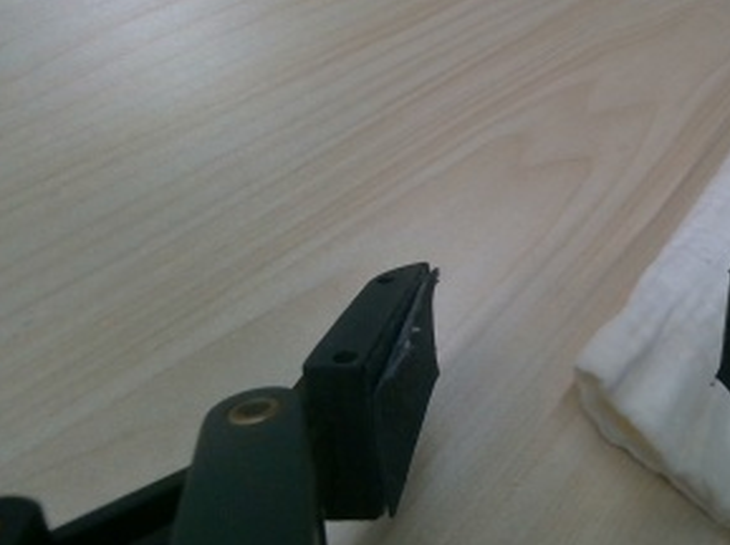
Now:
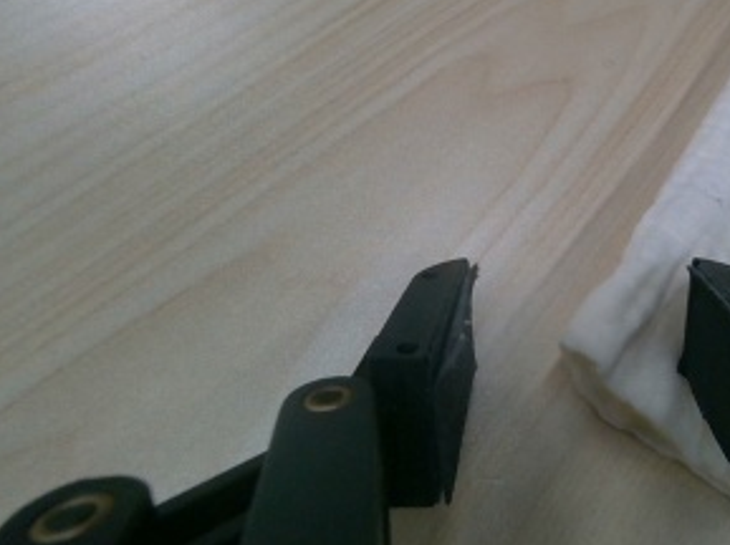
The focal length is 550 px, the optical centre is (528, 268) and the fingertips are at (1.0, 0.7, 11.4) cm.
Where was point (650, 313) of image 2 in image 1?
[649, 344]
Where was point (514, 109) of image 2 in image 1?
[542, 181]
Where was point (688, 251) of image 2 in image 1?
[682, 297]
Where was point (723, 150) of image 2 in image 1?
[713, 222]
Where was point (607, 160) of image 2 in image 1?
[618, 227]
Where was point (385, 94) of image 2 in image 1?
[437, 162]
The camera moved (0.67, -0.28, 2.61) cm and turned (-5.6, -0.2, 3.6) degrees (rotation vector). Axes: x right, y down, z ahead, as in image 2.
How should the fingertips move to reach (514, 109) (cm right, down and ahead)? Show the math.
Match in image 1: (542, 181)
Lens distortion: small
Corrected for the turn = (542, 181) rotated by (5.6, 0.2, -3.6) degrees = (537, 124)
Shift in x = 537 − 514 = 23 px
Pixels from centre = 537 − 528 = 9 px
Depth = (focal length × move right − pixels from centre × move ahead) / shift = (550 × 0.67 − 9 × 2.61) / 23 = (368.5 − 23.49) / 23 = 345.01 / 23 = 15.0 cm
Right of the camera = (x − centre x) × depth / focal length = (514 − 528) × 15.0 / 550 = -0.4 cm
Down from the camera = (y − centre y) × depth / focal length = (109 − 268) × 15.0 / 550 = -4.3 cm
Offset = (right, down, depth) − fingertips = (-0.4, -4.3, 15.0) − (1.0, 0.7, 11.4) = (-1.4, -5.0, 3.6) cm
If I closed now, would that point be between the fingertips? no
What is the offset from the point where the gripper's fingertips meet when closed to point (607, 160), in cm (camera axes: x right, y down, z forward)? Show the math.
Match in image 1: (618, 227)
Lens distortion: small
Corrected for the turn = (618, 227) rotated by (5.6, 0.2, -3.6) degrees = (617, 167)
Shift in x = 617 − 607 = 10 px
Pixels from centre = 617 − 528 = 89 px
Depth = (focal length × move right − pixels from centre × move ahead) / shift = (550 × 0.67 − 89 × 2.61) / 10 = (368.5 − 232.29) / 10 = 136.21 / 10 = 13.6 cm
Right of the camera = (x − centre x) × depth / focal length = (607 − 528) × 13.6 / 550 = 2.0 cm
Down from the camera = (y − centre y) × depth / focal length = (160 − 268) × 13.6 / 550 = -2.7 cm
Offset = (right, down, depth) − fingertips = (2.0, -2.7, 13.6) − (1.0, 0.7, 11.4) = (1.0, -3.4, 2.2) cm
If I closed now, would that point be between the fingertips? no
